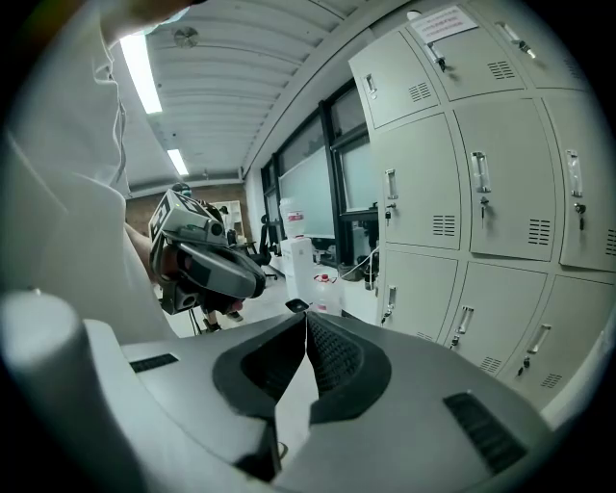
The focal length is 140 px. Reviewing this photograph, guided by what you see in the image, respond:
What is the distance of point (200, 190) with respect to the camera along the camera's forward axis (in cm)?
358.0

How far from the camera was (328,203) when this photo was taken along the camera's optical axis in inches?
75.63

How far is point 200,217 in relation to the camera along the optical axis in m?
0.170

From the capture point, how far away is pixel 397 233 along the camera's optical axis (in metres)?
0.496

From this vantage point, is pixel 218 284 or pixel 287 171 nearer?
pixel 218 284

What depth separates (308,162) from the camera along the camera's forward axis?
6.924 feet

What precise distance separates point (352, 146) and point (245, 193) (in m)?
3.888

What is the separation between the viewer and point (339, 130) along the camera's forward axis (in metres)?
1.506

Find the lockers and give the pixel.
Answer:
[481, 194]

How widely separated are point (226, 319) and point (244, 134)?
126.65 inches

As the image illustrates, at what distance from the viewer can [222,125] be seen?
189.3cm

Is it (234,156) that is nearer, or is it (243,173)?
(234,156)

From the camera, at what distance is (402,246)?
1.585 ft

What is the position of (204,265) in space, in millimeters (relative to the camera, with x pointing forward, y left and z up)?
(125, 102, -21)

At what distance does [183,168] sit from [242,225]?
7.668 feet

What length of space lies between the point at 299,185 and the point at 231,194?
2.840m

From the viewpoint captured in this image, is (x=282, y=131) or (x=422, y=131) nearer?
(x=422, y=131)

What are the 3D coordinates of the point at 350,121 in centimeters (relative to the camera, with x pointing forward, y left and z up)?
(135.3, -48.8, 140.9)
